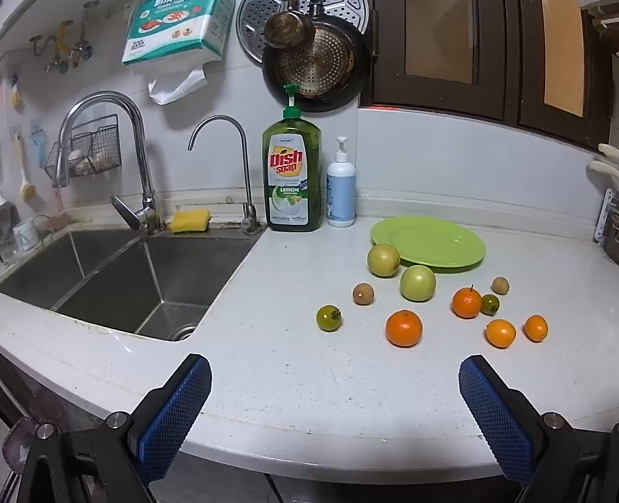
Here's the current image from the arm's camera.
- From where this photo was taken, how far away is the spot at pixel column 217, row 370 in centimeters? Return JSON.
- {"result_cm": 29.0}
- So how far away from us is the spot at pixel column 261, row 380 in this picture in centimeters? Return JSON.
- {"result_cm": 27.9}
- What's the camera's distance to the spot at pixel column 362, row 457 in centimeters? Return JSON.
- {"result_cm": 19.7}
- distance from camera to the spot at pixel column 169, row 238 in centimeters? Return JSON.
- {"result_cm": 67.3}
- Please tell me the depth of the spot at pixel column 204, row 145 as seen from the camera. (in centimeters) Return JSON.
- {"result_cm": 68.9}
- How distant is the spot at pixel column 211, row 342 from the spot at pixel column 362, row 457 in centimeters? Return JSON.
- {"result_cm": 21.4}
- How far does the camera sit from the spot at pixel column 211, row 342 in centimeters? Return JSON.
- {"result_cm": 32.9}
